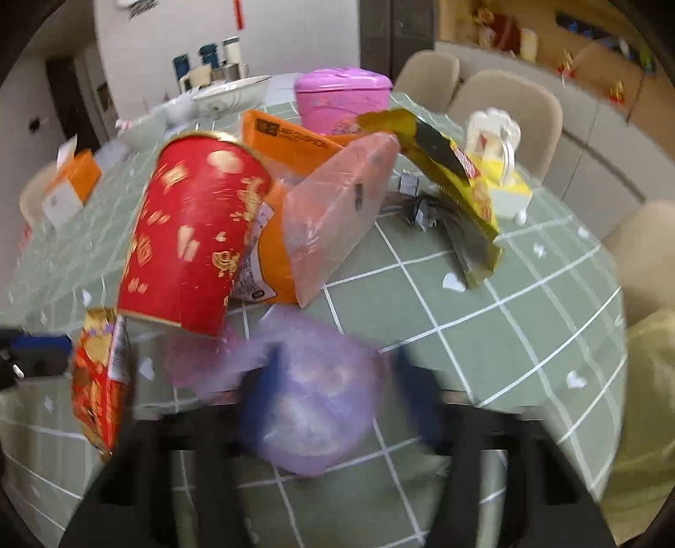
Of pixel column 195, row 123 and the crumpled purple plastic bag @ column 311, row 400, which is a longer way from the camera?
Probably pixel column 195, row 123.
